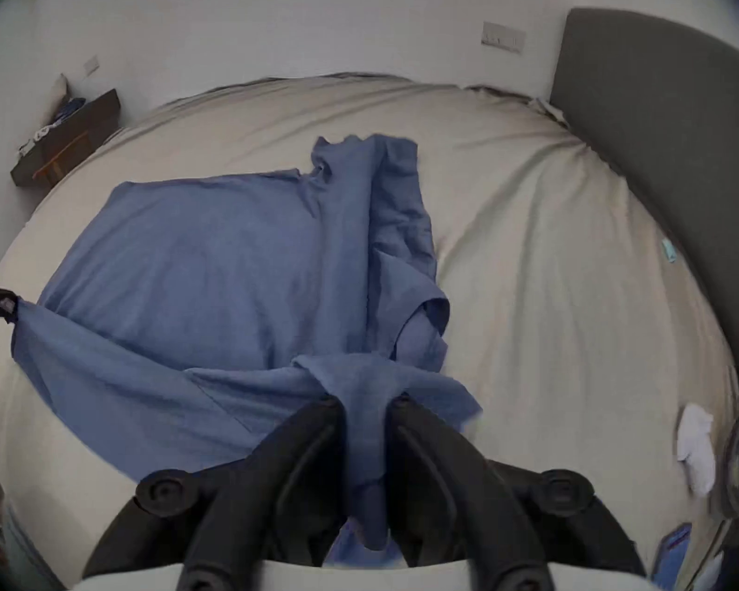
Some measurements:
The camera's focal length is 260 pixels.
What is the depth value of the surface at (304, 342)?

7.9 inches or so.

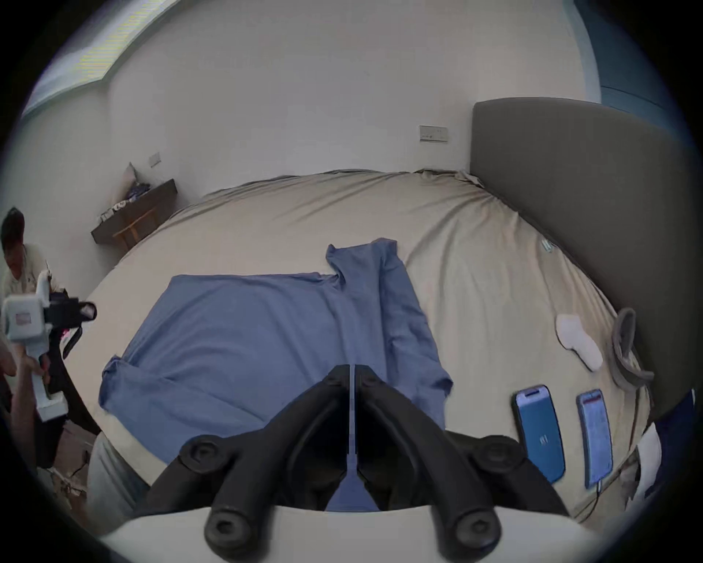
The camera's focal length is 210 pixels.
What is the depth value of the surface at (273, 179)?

48.0 inches or so.

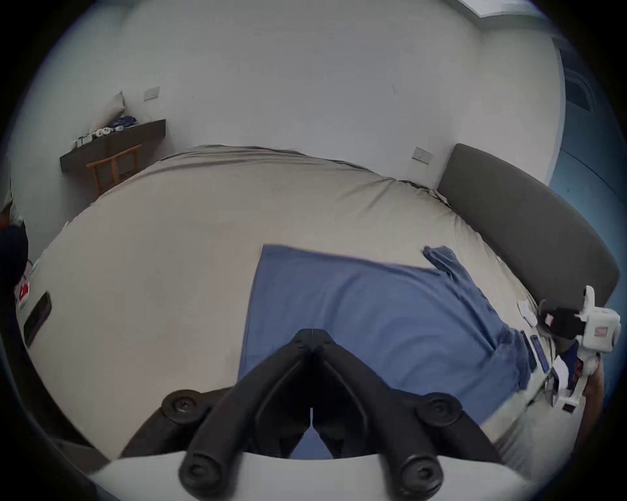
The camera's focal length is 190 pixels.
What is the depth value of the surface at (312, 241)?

17.0 inches or so.

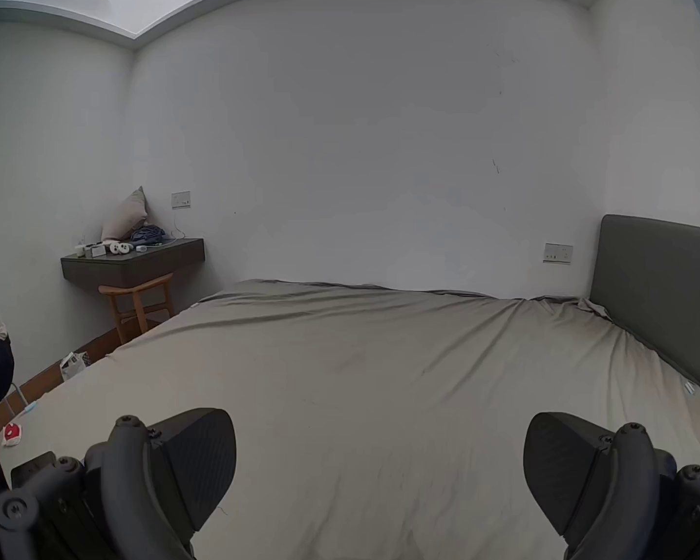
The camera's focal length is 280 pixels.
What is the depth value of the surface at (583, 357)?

26.3 inches or so.

